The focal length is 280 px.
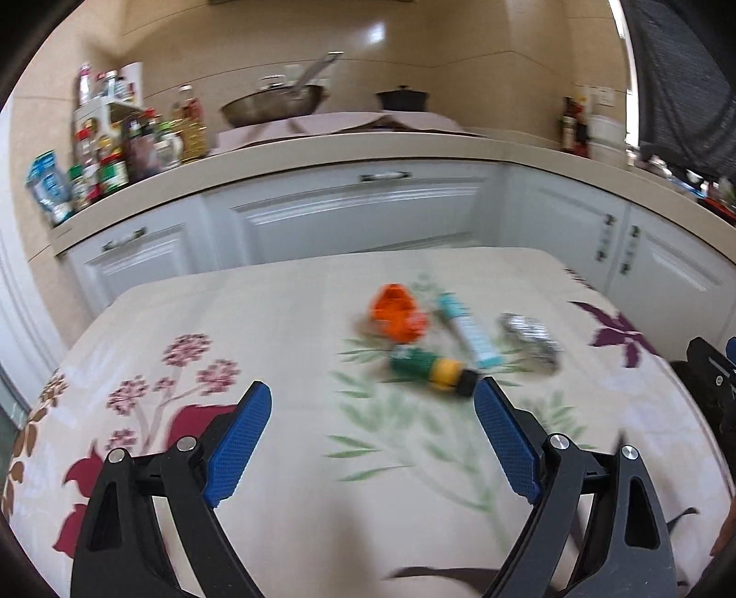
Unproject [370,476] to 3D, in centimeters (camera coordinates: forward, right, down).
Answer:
(14.6, -0.1, 9.9)

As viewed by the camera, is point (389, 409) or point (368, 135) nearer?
point (389, 409)

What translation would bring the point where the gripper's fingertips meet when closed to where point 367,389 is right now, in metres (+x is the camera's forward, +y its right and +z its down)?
(0.072, -0.003, 0.025)

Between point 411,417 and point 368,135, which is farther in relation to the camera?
point 368,135

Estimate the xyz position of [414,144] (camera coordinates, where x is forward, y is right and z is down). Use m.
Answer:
(0.559, 0.096, -0.375)

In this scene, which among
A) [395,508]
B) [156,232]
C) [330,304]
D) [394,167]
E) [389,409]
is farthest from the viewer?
[394,167]

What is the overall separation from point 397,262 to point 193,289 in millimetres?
296

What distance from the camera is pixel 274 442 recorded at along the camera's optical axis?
0.544ft

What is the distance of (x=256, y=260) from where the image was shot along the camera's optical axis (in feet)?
1.916

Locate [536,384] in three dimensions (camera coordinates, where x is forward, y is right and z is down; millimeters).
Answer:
(193, 131, 60)

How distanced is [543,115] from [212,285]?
113.2 centimetres

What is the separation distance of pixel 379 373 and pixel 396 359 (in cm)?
2.4

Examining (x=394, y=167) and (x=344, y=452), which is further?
(x=394, y=167)

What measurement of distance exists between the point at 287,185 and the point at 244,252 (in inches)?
6.75

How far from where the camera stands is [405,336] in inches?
8.99

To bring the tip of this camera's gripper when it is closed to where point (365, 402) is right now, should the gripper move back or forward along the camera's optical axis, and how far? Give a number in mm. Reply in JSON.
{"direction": "forward", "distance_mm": 63}

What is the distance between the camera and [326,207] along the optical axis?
0.583m

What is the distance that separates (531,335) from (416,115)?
2.480 feet

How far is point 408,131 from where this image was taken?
22.62 inches

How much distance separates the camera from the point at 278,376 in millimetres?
217

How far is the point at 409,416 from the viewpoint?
18.2cm

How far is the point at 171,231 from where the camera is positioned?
453mm

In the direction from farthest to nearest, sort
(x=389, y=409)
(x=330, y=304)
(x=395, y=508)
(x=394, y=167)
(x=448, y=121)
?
(x=448, y=121) > (x=394, y=167) > (x=330, y=304) > (x=389, y=409) > (x=395, y=508)

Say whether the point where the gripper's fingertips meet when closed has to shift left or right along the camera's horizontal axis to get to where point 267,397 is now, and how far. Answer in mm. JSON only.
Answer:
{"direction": "left", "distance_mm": 45}

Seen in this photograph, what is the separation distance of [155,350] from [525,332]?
0.379 metres

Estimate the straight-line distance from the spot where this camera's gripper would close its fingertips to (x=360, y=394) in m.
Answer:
0.075

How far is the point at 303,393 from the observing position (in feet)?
0.661
